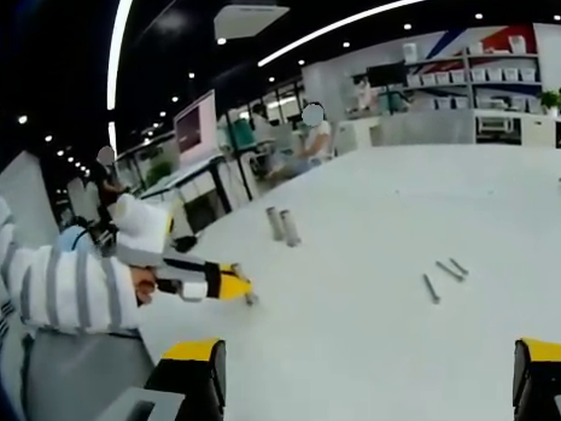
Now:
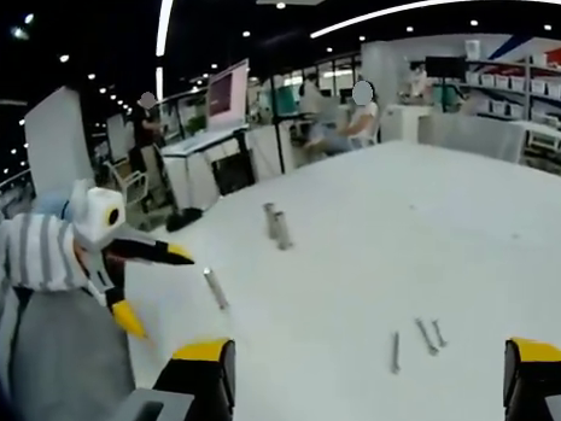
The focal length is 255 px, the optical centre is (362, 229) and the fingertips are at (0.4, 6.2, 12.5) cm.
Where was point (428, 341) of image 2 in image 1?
[453, 273]
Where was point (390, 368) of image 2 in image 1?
[429, 299]
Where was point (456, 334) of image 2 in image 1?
[472, 264]
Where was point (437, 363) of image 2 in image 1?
[466, 288]
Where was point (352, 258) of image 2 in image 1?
[360, 236]
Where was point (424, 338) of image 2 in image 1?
[448, 272]
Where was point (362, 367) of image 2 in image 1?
[405, 306]
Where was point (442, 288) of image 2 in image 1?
[446, 238]
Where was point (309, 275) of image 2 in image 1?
[326, 257]
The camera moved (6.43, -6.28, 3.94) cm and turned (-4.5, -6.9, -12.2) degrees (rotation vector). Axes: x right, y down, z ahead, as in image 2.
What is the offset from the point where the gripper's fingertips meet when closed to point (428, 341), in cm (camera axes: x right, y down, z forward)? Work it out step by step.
Same point in image 1: (453, 273)
Lens distortion: too large to triangulate
Depth ~ 25.2 cm
Right of the camera ~ 7.2 cm
Down from the camera ~ 12.2 cm
Offset = (right, down, depth) - fingertips = (7.2, 12.2, 25.2) - (0.4, 6.2, 12.5) = (6.8, 6.0, 12.7) cm
Is that point where the fingertips would close? no
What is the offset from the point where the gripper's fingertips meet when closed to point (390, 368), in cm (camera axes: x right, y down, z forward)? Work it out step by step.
Same point in image 1: (429, 299)
Lens distortion: too large to triangulate
Depth ~ 22.8 cm
Right of the camera ~ 2.8 cm
Down from the camera ~ 13.9 cm
Offset = (right, down, depth) - fingertips = (2.8, 13.9, 22.8) - (0.4, 6.2, 12.5) = (2.4, 7.7, 10.3) cm
Is that point where the fingertips would close? no
